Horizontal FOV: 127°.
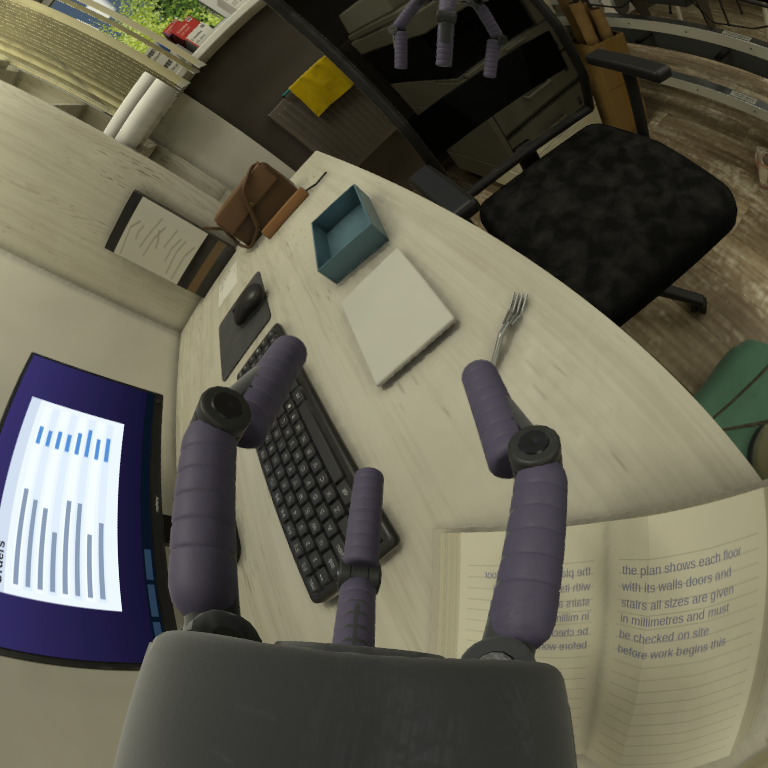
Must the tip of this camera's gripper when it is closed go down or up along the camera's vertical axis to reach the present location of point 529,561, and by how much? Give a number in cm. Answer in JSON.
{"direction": "down", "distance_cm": 2.1}

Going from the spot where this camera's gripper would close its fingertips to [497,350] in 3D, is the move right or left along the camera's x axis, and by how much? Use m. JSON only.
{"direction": "right", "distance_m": 0.105}

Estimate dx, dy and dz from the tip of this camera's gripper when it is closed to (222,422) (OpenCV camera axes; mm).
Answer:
(-35, -5, -56)

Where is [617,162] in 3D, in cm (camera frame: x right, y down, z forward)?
(48.9, -46.4, 50.1)

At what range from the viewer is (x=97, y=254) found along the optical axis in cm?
81.3

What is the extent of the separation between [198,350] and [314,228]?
56.2cm

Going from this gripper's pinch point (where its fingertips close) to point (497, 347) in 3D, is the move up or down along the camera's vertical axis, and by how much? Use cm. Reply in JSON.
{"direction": "up", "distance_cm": 4.7}

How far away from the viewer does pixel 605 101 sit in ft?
2.916

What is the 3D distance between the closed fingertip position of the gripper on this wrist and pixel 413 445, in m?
0.215

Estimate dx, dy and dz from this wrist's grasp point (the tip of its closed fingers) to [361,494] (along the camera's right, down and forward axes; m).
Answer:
(-0.007, 0.033, 0.012)

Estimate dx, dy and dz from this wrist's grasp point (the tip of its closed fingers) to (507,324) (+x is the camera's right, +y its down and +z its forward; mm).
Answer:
(116, -68, 171)

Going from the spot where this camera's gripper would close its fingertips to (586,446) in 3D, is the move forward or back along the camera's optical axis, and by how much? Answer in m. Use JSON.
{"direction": "forward", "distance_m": 0.103}

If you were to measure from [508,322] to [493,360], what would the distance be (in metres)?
0.039

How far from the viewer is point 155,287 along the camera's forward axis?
0.999 meters

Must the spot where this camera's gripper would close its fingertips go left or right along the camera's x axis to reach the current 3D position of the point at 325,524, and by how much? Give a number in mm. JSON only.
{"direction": "left", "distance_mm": 60}

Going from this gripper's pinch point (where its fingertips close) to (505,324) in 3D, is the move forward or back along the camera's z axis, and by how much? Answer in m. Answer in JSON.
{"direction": "forward", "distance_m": 0.171}

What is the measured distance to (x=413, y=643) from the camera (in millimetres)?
257

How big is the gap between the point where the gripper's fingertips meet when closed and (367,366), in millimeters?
290

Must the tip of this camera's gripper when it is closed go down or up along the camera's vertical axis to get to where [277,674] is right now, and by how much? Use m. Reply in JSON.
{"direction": "down", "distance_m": 0.017}
